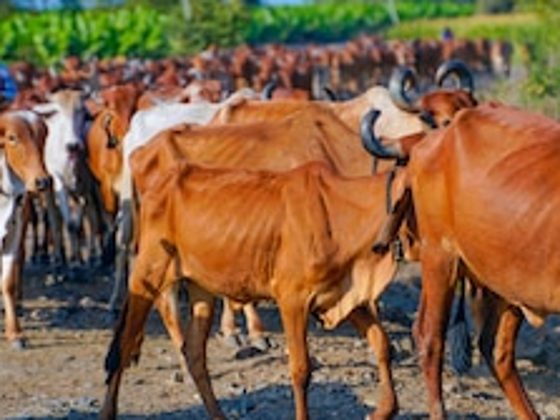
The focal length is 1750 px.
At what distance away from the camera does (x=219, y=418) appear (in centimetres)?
1049

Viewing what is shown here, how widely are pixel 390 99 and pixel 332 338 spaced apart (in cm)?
210

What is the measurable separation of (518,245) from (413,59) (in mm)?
47773

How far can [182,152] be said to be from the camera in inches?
527

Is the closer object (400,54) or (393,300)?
(393,300)

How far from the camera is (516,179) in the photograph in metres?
9.61

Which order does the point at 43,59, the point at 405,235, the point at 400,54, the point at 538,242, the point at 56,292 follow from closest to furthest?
the point at 538,242 → the point at 405,235 → the point at 56,292 → the point at 400,54 → the point at 43,59

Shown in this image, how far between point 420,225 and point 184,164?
156cm

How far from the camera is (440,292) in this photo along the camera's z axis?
10315mm

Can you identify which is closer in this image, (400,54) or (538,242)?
(538,242)

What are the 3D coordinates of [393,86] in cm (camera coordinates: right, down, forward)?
(92, -100, 1412)

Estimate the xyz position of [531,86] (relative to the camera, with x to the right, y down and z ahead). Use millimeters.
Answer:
(4367, -2137, 30176)

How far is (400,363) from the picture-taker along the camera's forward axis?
13.0 meters

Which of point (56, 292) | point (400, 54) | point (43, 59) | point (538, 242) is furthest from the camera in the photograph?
point (43, 59)

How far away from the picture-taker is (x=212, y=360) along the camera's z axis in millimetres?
13069

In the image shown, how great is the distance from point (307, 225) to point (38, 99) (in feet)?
40.4

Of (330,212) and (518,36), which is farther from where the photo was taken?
(518,36)

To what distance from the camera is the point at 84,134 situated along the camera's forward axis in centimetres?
1688

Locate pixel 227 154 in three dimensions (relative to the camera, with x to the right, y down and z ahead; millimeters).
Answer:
(-406, -428, 13505)

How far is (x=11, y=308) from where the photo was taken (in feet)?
45.2

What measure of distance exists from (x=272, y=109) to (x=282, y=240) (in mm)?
5361

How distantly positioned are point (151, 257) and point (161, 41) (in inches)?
2472

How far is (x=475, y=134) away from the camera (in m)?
10.2
